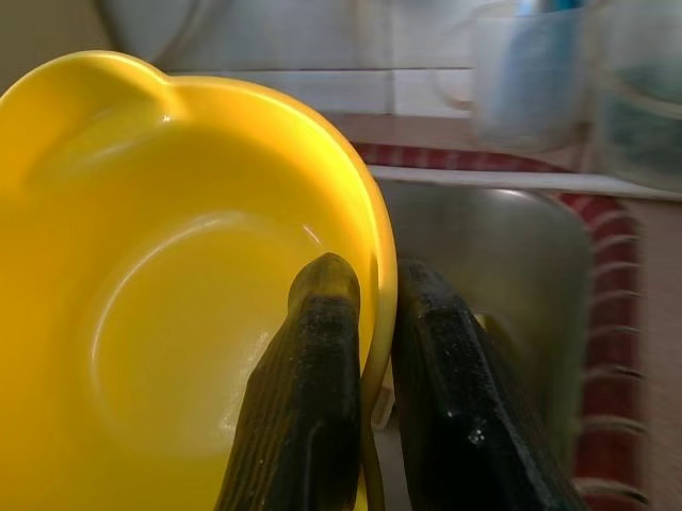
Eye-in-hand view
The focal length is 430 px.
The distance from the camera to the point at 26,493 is 125 millimeters.
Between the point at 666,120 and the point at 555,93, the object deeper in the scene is the point at 555,93.
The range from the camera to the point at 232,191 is 143 millimeters.
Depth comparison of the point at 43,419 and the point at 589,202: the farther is the point at 589,202.
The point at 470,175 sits 262 millimeters from the camera.
